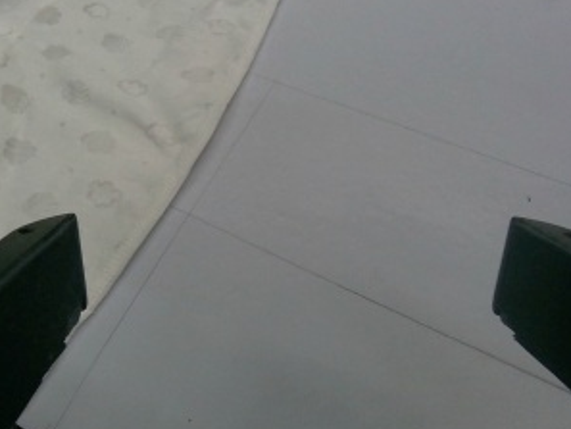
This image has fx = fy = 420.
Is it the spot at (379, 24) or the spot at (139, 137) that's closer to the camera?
the spot at (139, 137)
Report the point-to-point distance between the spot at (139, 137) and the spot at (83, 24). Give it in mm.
99 mm
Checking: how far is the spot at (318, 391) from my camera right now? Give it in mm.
164 mm
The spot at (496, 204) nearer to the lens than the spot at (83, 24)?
yes
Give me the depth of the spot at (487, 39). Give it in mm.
248 mm
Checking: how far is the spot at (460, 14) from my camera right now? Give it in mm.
257 mm
